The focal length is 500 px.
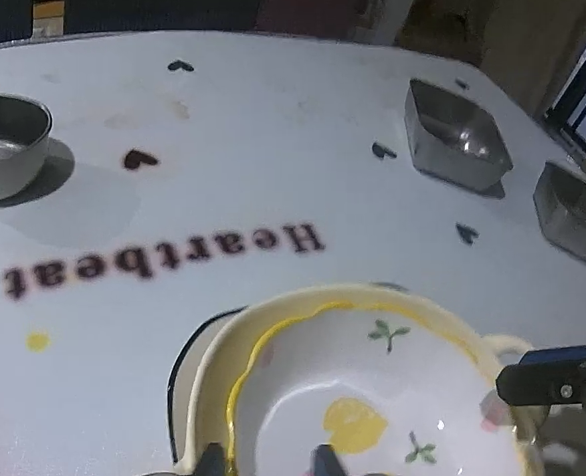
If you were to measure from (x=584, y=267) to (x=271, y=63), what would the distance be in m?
0.406

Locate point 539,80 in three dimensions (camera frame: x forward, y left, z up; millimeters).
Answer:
(2448, -1344, 932)

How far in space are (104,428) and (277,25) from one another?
74.97 inches

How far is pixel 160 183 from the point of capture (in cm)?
36.1

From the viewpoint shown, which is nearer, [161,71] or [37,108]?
[37,108]

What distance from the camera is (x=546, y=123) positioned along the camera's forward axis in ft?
8.547

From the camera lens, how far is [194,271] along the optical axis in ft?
1.022

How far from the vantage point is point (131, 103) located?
423 millimetres

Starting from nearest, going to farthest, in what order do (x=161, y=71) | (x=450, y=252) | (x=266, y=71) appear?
(x=450, y=252) → (x=161, y=71) → (x=266, y=71)

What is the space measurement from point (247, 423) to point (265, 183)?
0.758 feet

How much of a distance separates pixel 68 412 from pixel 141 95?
0.308m

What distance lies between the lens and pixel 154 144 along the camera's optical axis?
0.390 metres

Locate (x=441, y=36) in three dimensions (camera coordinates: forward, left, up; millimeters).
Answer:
(2716, -864, 1227)

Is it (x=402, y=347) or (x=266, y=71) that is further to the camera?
(x=266, y=71)

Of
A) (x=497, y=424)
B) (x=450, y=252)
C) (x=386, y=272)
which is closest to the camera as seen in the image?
(x=497, y=424)

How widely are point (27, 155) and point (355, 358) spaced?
0.777 ft

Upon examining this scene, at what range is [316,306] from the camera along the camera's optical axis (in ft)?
0.736

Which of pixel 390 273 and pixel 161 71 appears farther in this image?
pixel 161 71

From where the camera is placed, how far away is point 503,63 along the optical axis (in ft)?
8.696

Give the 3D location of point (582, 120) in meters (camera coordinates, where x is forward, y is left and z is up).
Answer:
(2.392, -1.581, 0.725)

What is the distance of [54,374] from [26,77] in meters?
0.324

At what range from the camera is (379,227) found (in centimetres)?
39.8

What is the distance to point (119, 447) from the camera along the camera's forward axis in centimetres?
21.9
